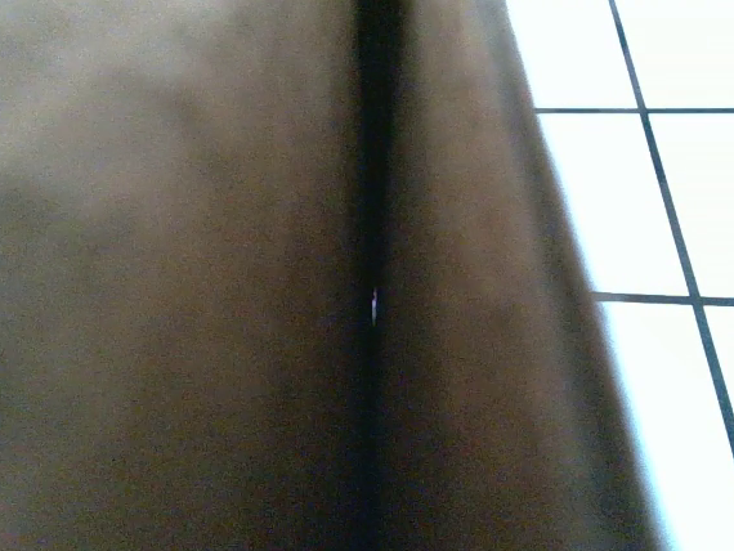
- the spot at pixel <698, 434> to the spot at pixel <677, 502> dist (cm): 2.3
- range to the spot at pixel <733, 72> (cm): 24.5
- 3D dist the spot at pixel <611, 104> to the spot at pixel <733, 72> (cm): 6.3
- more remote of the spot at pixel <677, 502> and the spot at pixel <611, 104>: spot at pixel <611, 104>
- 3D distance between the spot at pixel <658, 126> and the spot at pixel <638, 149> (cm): 1.9
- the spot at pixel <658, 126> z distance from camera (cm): 23.0
